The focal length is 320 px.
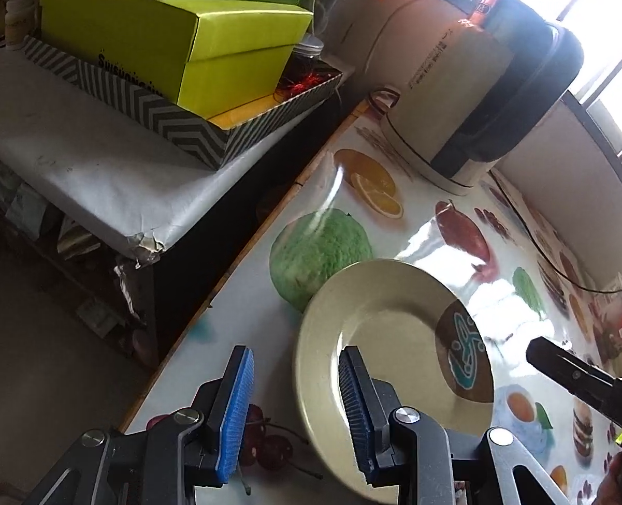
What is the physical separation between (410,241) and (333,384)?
14.8 centimetres

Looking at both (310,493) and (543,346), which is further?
(543,346)

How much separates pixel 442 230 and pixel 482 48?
191 mm

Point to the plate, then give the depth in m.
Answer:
(378, 342), 0.178 m

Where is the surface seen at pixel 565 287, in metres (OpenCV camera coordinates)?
(0.428, 0.049, 0.405)

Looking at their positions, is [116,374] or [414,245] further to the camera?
[116,374]

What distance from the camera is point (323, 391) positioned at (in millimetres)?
143

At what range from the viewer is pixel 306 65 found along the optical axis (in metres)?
0.308

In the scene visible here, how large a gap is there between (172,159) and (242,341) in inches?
5.43

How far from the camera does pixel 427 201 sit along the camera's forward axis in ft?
1.001

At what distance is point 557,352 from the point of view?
0.459 feet

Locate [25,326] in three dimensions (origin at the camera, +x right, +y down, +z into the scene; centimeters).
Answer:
(-73.4, 17.5, 55.4)

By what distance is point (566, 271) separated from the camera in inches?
17.80

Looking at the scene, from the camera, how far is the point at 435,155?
1.030 ft

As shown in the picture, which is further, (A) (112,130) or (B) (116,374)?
(B) (116,374)

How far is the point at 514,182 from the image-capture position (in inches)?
20.46

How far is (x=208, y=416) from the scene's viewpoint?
0.076 m

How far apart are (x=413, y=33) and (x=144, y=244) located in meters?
0.499
